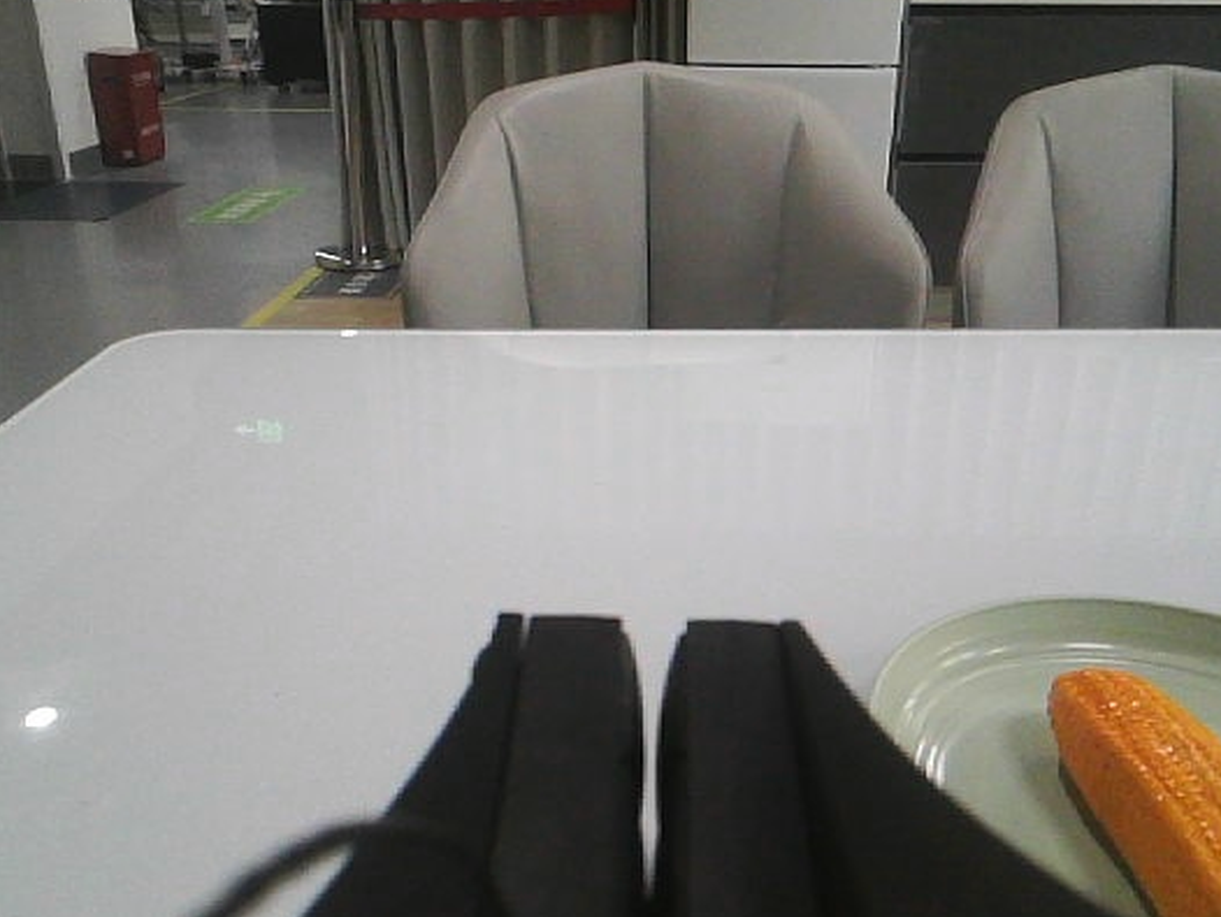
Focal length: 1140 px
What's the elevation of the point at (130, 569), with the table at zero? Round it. Roughly 0 cm
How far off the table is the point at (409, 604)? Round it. Roughly 0 cm
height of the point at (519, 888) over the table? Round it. Roughly 21 cm
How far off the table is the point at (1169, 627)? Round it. Roughly 3 cm
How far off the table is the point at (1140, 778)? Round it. Roughly 4 cm
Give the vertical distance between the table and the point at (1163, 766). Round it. Roughly 5 cm
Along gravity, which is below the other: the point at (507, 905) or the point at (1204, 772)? The point at (1204, 772)
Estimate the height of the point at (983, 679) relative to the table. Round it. Roughly 2 cm
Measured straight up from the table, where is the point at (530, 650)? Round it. Roughly 21 cm
